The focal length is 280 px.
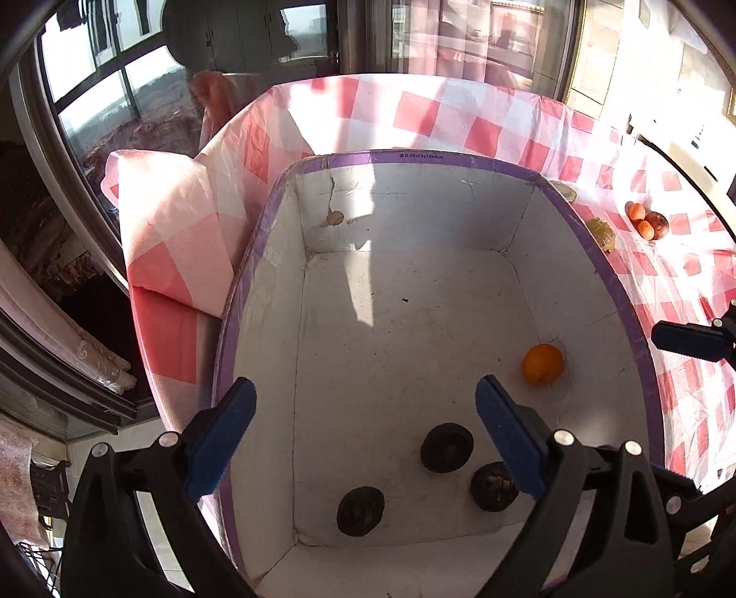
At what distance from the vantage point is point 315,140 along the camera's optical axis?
301 mm

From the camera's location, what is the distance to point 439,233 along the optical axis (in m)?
0.300

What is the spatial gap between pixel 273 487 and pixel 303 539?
6.2 cm

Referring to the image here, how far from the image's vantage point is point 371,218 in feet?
0.933

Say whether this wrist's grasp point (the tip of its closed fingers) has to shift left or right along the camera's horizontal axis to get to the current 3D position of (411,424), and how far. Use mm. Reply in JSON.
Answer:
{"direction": "right", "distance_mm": 36}

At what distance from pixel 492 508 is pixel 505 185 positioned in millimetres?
289

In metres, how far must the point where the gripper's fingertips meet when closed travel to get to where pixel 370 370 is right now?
0.114

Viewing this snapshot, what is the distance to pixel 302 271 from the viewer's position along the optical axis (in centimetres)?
28.5

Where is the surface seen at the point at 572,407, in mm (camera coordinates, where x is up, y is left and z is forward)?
(-93, -183, 191)

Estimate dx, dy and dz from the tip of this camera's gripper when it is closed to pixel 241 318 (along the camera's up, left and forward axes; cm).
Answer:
(2.6, 7.0, 1.9)

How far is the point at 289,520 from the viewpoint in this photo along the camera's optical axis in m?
0.161

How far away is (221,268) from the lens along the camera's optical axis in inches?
5.53

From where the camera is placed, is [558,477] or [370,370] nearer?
[558,477]

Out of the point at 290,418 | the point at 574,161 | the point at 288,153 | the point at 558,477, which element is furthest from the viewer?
the point at 574,161

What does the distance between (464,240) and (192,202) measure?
277 millimetres

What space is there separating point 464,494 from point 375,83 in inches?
17.40

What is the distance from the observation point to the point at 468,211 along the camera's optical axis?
10.83 inches

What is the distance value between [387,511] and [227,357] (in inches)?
6.46

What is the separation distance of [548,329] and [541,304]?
0.027m

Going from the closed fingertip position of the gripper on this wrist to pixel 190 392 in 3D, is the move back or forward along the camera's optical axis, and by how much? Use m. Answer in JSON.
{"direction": "back", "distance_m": 0.022}

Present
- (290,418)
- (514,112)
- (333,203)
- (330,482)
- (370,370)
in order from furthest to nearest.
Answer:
(514,112)
(333,203)
(370,370)
(290,418)
(330,482)

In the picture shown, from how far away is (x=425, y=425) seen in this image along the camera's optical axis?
21.5 centimetres

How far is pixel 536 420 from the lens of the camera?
0.074 meters

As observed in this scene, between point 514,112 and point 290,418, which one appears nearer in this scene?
point 290,418

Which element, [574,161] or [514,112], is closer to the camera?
[514,112]

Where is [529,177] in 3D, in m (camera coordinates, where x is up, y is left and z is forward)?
(0.123, -0.160, 0.226)

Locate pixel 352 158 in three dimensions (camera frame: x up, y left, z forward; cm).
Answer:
(12.7, 1.3, 22.7)
